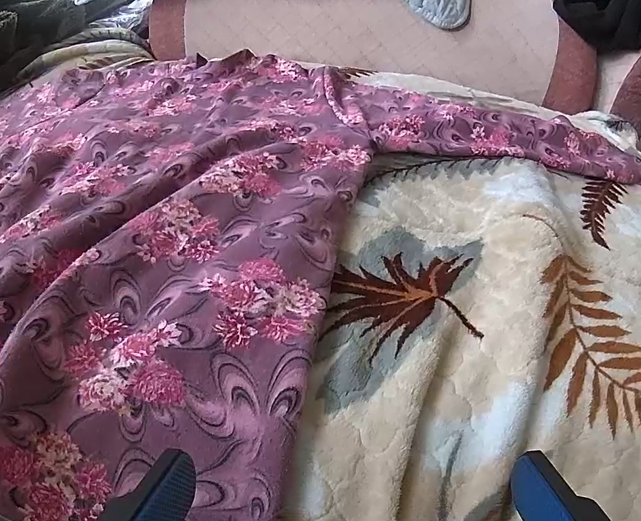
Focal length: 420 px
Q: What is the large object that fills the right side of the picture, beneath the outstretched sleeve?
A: It is a cream blanket with a leaf print.
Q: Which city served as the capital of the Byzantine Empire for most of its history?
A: Constantinople.
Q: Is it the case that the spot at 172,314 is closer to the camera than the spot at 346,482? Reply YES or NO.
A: NO
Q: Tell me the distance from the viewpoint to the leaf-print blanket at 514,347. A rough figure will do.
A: 7 in
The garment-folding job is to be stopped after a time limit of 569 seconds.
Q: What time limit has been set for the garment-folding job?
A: 569 seconds.
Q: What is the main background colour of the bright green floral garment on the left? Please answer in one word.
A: Purple.
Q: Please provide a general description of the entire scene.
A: A long-sleeved garment with a floral print is spread out over a soft furnishing, with one sleeve extended towards the right. A padded surface with a quilted pattern stands behind it, and two gripper tips are visible at the bottom edge.
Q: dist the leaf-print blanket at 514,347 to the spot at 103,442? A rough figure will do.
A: 8 in
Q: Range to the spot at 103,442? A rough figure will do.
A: 6 in
